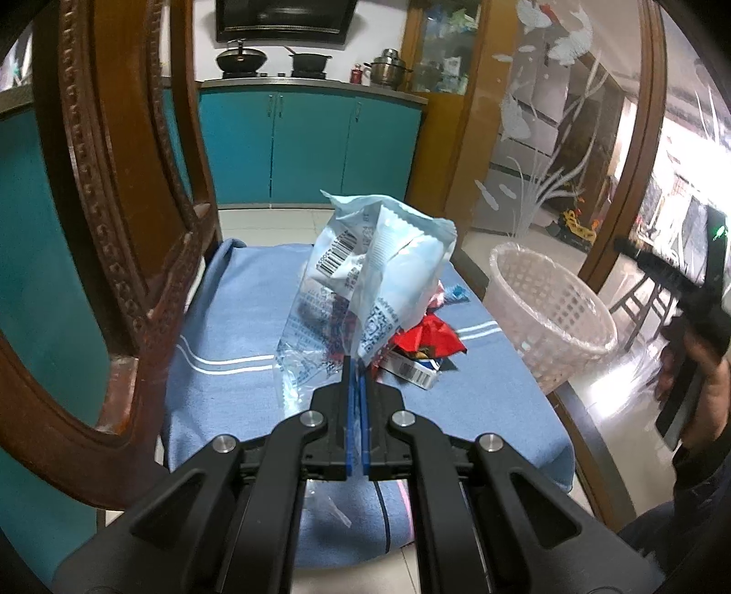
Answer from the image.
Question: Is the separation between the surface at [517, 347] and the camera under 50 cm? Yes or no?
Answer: yes

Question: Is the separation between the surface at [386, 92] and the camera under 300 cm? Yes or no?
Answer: yes

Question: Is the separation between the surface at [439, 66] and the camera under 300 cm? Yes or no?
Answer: yes

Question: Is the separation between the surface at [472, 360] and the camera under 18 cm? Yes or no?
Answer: no

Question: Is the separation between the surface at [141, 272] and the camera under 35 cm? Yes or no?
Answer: yes

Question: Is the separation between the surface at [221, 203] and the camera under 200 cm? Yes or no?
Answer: yes

